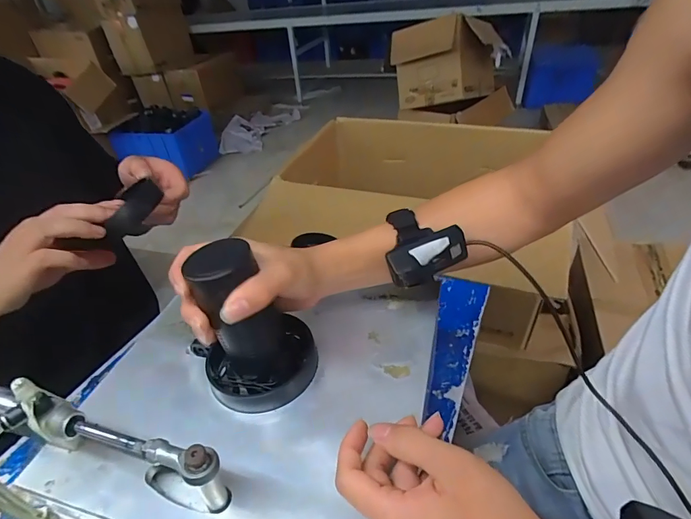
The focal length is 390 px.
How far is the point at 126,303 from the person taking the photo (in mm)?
669

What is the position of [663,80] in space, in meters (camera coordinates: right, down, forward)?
(0.196, -0.111, 0.254)

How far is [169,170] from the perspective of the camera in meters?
0.523

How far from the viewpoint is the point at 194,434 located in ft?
1.042

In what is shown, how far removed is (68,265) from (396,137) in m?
0.985

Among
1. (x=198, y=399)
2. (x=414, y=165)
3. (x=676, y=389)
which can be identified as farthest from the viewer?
(x=414, y=165)

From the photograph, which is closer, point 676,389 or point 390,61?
point 676,389

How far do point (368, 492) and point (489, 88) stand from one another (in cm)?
279.5

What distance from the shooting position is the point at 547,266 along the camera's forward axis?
645mm

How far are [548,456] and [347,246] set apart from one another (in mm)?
298

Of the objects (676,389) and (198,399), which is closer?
(676,389)

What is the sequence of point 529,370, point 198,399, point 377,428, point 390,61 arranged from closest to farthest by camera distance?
point 377,428 < point 198,399 < point 529,370 < point 390,61

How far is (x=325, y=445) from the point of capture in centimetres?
30.0

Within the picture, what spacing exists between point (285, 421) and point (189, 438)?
8.0cm

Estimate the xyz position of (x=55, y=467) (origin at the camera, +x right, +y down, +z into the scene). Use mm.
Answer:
(-230, 165, 300)

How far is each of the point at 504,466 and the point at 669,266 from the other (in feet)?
3.454

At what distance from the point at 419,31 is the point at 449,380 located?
2220 millimetres

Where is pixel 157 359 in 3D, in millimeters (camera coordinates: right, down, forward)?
(-186, 99, 381)

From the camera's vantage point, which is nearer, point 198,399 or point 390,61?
point 198,399

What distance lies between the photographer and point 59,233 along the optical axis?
39.1 centimetres

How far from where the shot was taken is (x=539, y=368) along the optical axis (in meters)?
0.955

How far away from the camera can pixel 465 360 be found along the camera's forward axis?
1.800ft

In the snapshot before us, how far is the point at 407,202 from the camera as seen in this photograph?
838mm
